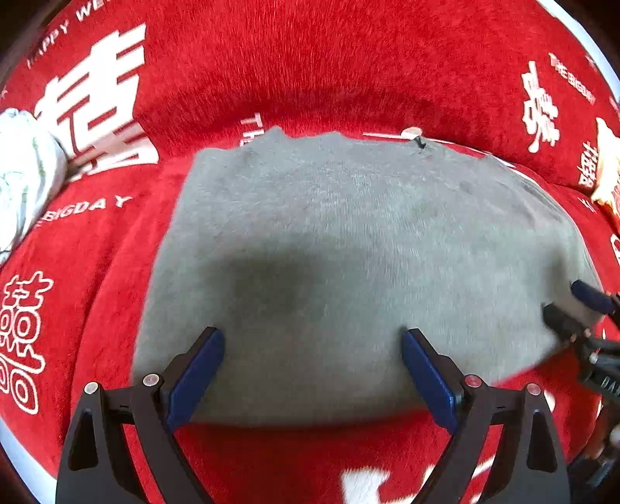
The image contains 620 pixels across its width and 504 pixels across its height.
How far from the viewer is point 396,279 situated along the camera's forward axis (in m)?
0.124

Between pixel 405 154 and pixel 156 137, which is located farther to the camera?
pixel 156 137

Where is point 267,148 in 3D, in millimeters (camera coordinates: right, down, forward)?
(-41, -107, 199)

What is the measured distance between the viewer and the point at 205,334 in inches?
3.84

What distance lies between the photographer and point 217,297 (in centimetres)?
12.0

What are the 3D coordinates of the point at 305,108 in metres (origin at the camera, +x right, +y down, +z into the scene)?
(-0.010, -0.217, 0.283)

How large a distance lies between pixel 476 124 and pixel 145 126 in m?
0.533

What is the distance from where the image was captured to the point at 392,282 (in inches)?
4.87

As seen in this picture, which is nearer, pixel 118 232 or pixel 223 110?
pixel 118 232

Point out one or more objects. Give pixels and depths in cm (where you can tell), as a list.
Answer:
- dark thread (418, 138)
- grey fleecy garment (349, 240): 13.5 cm
- crumpled white patterned cloth (23, 175)
- red plush sofa cover (310, 70): 22.9 cm

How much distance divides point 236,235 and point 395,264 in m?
0.094

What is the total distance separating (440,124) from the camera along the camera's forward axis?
29.3 cm

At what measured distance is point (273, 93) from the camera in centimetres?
25.3

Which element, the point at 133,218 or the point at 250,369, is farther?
the point at 133,218

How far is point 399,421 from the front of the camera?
9.3cm

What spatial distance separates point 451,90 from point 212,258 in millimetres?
378

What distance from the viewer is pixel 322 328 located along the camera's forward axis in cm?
11.3

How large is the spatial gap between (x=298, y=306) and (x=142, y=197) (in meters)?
0.282
